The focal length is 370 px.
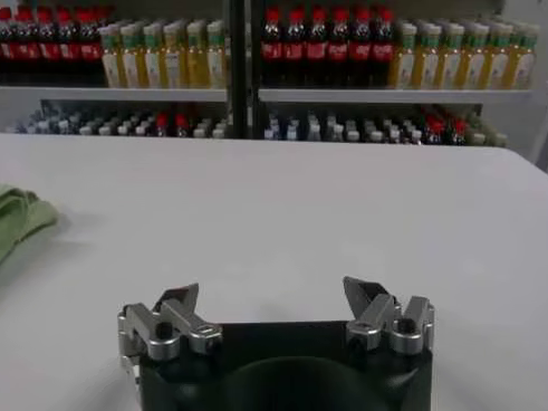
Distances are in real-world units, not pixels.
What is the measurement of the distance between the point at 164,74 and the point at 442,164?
103.4cm

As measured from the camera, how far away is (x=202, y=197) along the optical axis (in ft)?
1.385

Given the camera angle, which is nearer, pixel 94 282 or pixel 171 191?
pixel 94 282

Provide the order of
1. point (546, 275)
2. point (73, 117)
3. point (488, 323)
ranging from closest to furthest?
point (488, 323)
point (546, 275)
point (73, 117)

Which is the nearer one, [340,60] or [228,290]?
[228,290]

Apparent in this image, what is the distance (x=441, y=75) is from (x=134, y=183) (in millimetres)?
1107

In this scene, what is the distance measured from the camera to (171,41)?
120.2cm

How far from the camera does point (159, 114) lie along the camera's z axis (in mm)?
1352

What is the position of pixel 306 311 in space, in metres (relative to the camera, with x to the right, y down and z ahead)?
(0.024, 0.079, 0.273)

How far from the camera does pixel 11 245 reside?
324mm

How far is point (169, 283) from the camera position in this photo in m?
0.297

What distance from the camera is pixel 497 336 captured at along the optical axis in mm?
254

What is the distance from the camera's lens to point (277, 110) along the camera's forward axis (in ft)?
4.791

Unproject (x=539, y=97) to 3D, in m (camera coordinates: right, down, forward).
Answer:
(0.832, -0.338, 1.162)

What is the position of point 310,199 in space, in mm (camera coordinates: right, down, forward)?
(41, -7, 419)

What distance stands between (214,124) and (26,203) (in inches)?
44.19

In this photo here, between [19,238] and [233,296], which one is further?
[19,238]

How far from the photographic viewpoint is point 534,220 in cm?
38.3

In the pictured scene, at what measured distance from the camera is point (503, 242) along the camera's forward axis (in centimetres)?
35.0

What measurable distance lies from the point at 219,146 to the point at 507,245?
1.275ft

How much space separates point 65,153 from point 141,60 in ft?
2.699

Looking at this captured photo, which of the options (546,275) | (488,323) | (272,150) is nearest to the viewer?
(488,323)

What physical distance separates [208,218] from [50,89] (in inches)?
46.58
